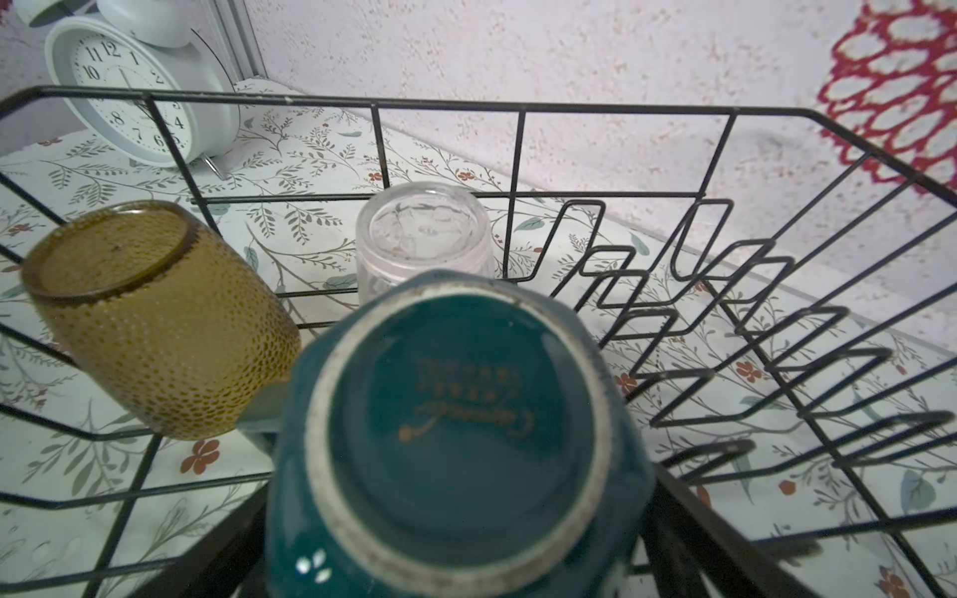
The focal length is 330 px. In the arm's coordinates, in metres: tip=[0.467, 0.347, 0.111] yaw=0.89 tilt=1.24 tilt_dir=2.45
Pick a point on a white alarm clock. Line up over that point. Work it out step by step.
White alarm clock: pixel (131, 46)
Where the gripper would land: (467, 547)
Offset right in the image ≈ -0.259 m
Offset up in the image ≈ 0.259 m
Image right, in the arm's axes = (cos(yaw), sin(yaw)) = (cos(0.89), sin(0.89)) = (0.629, 0.777)
Image up, in the arm's axes = (-sin(yaw), cos(yaw)) = (-0.777, 0.629)
Move = offset right * image right + offset up * image up = -0.259 * (0.629, 0.777) + 0.259 * (-0.777, 0.629) = (-0.364, -0.038) m
New position = tip + move = (0.467, 0.347) + (-0.364, -0.038) = (0.103, 0.309) m
Distance to move = sqrt((-0.364)^2 + (-0.038)^2) = 0.366 m
Already lined up (within 0.02 m)? 0.366 >= 0.02, so no
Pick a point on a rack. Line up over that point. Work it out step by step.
Rack: pixel (693, 542)
Where the gripper would land: (467, 547)
Offset right in the image ≈ 0.047 m
Offset up in the image ≈ -0.015 m
Image right, in the arm's axes = (cos(yaw), sin(yaw)) = (cos(0.89), sin(0.89)) = (0.629, 0.777)
Image up, in the arm's axes = (-sin(yaw), cos(yaw)) = (-0.777, 0.629)
Move = offset right * image right + offset up * image up = 0.047 * (0.629, 0.777) + (-0.015) * (-0.777, 0.629) = (0.041, 0.027) m
New position = tip + move = (0.467, 0.347) + (0.041, 0.027) = (0.508, 0.374) m
Distance to move = sqrt(0.041^2 + 0.027^2) = 0.049 m
Already lined up (within 0.02 m)? 0.049 >= 0.02, so no
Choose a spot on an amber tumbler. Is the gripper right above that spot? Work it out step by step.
Amber tumbler: pixel (157, 308)
Where the gripper would land: (467, 547)
Offset right in the image ≈ -0.114 m
Offset up in the image ≈ 0.048 m
Image right, in the arm's axes = (cos(yaw), sin(yaw)) = (cos(0.89), sin(0.89)) = (0.629, 0.777)
Image up, in the arm's axes = (-sin(yaw), cos(yaw)) = (-0.777, 0.629)
Move = offset right * image right + offset up * image up = -0.114 * (0.629, 0.777) + 0.048 * (-0.777, 0.629) = (-0.109, -0.058) m
New position = tip + move = (0.467, 0.347) + (-0.109, -0.058) = (0.358, 0.289) m
Distance to move = sqrt((-0.109)^2 + (-0.058)^2) = 0.123 m
Lined up (within 0.02 m)? 0.123 >= 0.02, so no
